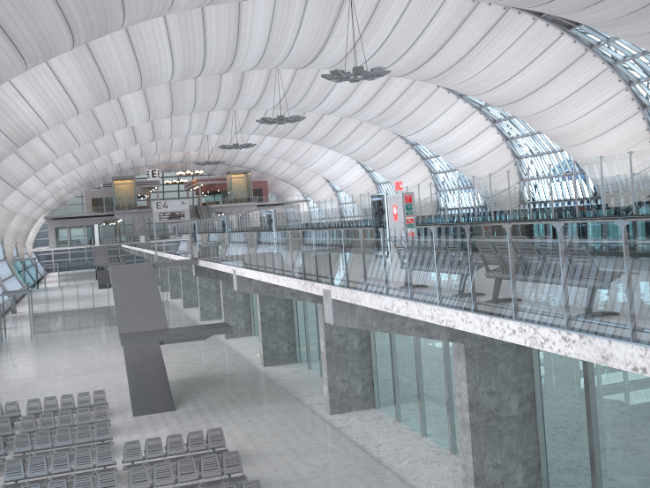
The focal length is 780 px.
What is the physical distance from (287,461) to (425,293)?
37.5ft

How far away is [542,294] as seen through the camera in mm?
7990

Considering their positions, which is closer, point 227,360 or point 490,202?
point 490,202

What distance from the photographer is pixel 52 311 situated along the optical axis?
5106 centimetres

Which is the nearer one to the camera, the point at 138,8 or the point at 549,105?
the point at 138,8

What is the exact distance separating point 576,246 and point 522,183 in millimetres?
12764

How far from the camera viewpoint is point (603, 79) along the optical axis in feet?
173

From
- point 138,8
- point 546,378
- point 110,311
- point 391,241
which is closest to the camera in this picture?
point 391,241

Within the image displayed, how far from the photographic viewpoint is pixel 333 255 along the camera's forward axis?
579 inches

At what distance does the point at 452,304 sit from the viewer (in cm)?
1002

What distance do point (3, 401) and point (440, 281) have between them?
26.3 m

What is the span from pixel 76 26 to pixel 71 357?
19089 mm

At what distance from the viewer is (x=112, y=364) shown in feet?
126

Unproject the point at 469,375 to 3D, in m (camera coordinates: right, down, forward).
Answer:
(2.95, 2.67, 16.00)

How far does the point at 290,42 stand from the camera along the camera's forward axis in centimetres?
4845

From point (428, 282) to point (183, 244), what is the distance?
2808 centimetres

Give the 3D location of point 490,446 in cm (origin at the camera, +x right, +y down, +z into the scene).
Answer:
(341, 416, 1616)

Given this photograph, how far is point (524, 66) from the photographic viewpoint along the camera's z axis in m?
52.4

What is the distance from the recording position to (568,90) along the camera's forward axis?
53810 millimetres

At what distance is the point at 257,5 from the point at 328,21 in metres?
4.88

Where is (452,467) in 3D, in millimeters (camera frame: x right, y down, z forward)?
(3173, 5519, 19552)

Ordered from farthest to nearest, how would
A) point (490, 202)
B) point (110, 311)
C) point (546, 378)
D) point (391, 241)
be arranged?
point (110, 311) > point (490, 202) > point (546, 378) > point (391, 241)
